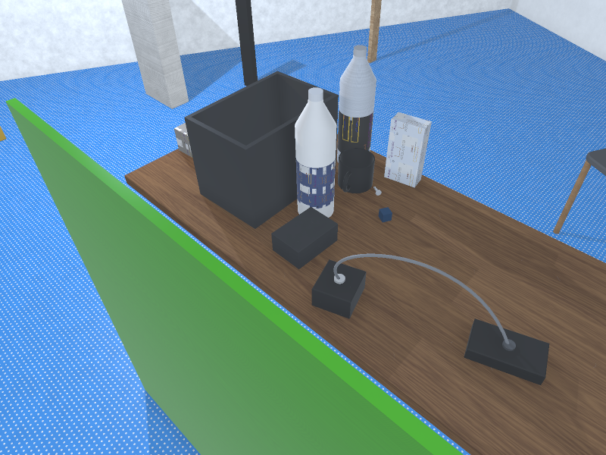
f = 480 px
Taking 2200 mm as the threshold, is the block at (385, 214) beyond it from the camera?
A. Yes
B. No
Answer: B.
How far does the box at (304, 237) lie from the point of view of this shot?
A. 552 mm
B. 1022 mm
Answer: B.
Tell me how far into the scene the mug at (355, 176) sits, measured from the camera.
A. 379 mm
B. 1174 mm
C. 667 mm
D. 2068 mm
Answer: B.
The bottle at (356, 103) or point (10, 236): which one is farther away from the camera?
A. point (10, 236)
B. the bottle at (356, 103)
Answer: A.
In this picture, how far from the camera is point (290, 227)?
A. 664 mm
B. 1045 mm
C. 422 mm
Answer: B.
